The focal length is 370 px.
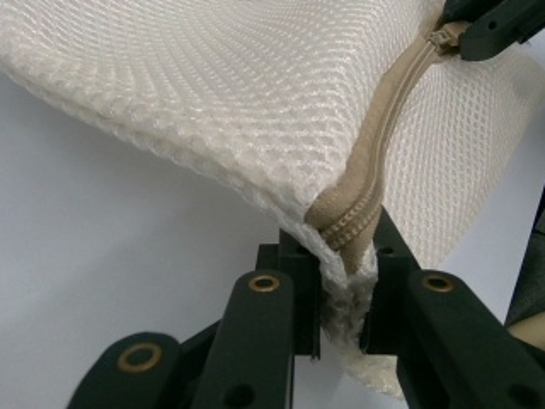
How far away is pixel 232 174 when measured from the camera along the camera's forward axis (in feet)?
0.250

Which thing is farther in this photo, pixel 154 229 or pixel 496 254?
pixel 496 254

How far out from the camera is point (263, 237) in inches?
4.34

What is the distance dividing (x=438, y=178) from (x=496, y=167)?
0.049 m

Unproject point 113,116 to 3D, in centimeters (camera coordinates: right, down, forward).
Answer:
(-3.6, -2.0, 8.6)

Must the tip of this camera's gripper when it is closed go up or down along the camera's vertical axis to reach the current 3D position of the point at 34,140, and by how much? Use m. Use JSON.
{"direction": "up", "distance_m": 0.026}

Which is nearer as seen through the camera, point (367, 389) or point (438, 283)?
point (438, 283)

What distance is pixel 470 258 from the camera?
0.149 meters

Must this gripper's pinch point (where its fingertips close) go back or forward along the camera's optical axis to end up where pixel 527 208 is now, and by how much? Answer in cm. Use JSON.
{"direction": "forward", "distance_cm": 6.7}

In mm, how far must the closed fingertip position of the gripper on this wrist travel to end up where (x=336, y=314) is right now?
36

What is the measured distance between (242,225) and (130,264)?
33mm

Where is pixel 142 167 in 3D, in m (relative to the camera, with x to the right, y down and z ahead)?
(-0.040, -0.011, 0.117)

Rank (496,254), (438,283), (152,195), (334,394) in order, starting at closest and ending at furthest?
(438,283) < (334,394) < (152,195) < (496,254)

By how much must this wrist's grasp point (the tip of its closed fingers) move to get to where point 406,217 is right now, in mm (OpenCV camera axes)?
(31, -3, 15)

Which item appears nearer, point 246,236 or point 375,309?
point 375,309

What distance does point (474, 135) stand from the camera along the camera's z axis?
167mm

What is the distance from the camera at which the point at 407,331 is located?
2.68 inches

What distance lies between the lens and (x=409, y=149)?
142 millimetres

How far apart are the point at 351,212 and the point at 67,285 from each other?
0.243 feet

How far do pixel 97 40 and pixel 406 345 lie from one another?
0.115 m

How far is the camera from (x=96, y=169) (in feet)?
0.376

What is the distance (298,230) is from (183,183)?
0.046 metres

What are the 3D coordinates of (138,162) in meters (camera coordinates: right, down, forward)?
(-0.042, -0.013, 0.118)

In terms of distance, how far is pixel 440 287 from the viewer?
6.7 cm

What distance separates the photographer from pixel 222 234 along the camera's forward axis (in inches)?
4.62

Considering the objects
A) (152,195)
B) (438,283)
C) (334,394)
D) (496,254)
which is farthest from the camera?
(496,254)
